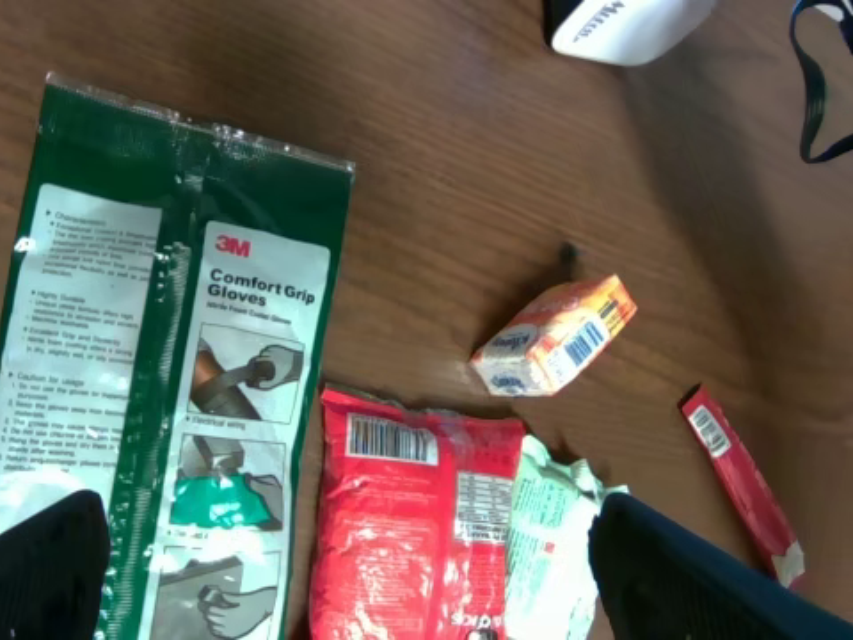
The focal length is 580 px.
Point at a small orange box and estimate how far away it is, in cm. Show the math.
Pixel: (564, 328)
Opposite edges: (491, 394), (619, 281)
Apparent size = sqrt((619 - 491)**2 + (394 - 281)**2) = 171 px
Real size ~ 8.7 cm
Depth = focal length * real size / apparent size = 580 * 8.7 / 171 = 29.5 cm
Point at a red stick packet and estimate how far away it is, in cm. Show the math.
Pixel: (773, 536)
Opposite edges: (694, 394), (797, 579)
Apparent size = sqrt((797 - 694)**2 + (579 - 394)**2) = 212 px
Real size ~ 14.6 cm
Depth = focal length * real size / apparent size = 580 * 14.6 / 212 = 39.9 cm
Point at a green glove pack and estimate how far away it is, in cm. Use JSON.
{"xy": [182, 230], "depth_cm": 25.4}
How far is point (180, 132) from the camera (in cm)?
25.7
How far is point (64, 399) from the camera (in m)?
0.234
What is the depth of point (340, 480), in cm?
26.3
